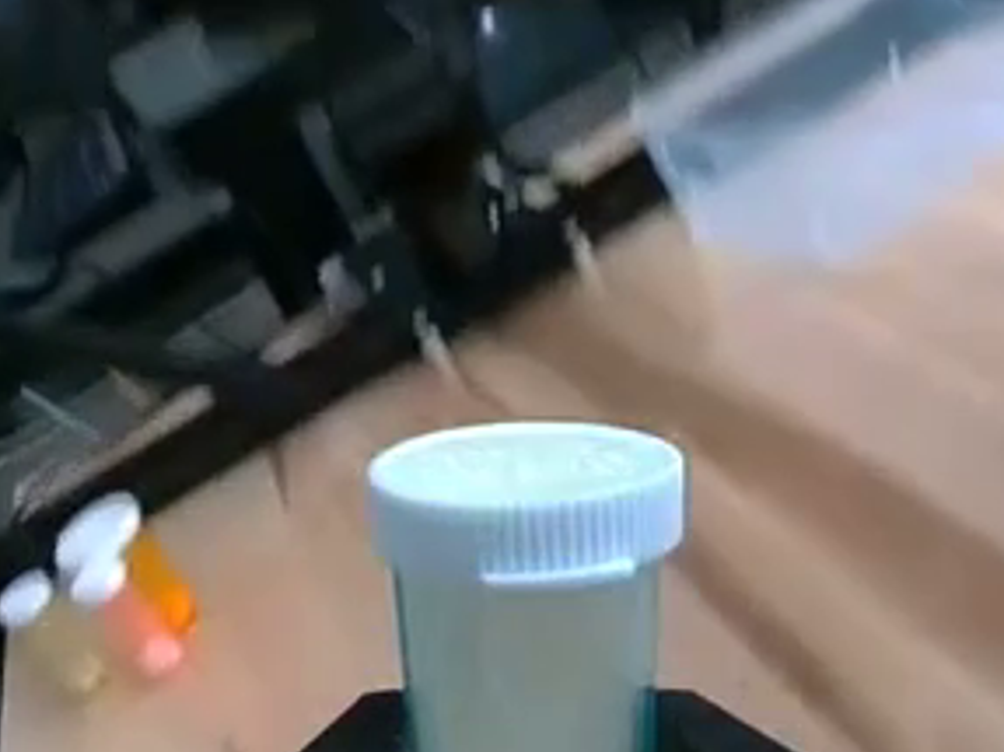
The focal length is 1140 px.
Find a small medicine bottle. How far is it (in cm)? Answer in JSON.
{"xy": [50, 645], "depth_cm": 54.9}
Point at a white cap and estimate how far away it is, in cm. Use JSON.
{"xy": [519, 505], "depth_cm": 8.7}
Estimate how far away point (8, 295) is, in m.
0.981
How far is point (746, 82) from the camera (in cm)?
67.0
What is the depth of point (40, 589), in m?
0.545
